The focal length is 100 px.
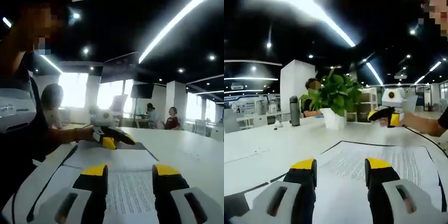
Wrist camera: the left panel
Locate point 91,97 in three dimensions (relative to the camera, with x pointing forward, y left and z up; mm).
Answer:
(4751, 962, 673)

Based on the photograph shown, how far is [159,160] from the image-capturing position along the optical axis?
0.314 meters

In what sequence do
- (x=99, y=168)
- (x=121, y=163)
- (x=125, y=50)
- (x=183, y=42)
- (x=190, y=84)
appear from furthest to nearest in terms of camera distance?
(x=190, y=84) → (x=125, y=50) → (x=183, y=42) → (x=121, y=163) → (x=99, y=168)

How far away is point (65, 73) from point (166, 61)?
14.939 ft

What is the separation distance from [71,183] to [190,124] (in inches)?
139.73

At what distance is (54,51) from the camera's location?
2.930 metres

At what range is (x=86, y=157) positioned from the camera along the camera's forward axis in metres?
0.314

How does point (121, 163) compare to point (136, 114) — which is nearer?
point (121, 163)

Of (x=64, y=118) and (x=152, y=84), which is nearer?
(x=152, y=84)

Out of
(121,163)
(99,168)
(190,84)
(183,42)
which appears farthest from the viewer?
(190,84)

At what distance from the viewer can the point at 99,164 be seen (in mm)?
279

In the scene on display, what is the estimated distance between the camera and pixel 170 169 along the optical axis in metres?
0.077

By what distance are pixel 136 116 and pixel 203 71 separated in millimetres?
3210

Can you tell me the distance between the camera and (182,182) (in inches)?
2.16

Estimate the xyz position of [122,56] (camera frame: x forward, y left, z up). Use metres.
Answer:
(1.140, -0.110, 0.696)

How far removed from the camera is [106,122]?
36.4 centimetres

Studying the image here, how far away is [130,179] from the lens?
21.2 centimetres

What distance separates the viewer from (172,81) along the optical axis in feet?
13.379

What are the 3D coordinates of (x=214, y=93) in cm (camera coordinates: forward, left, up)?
(356.4, -566.2, 118.2)

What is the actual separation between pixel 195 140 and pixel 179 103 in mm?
4138

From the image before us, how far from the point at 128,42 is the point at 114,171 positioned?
10.136ft

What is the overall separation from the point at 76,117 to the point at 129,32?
402.9 centimetres

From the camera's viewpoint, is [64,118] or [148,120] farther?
[64,118]
